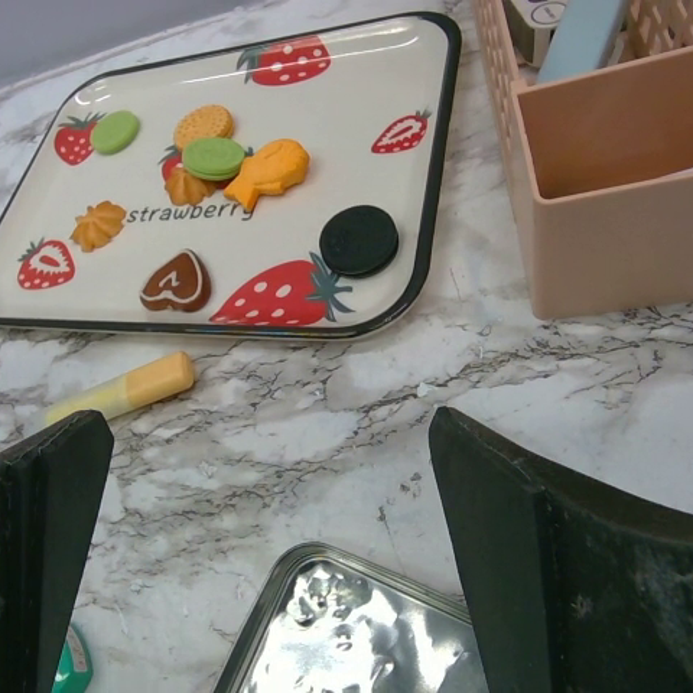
so is the strawberry tray located at (x=360, y=93) left of the tool tip or what
(yes/no)

No

Report the depth value at the strawberry tray located at (x=360, y=93).

Approx. 40.0 cm

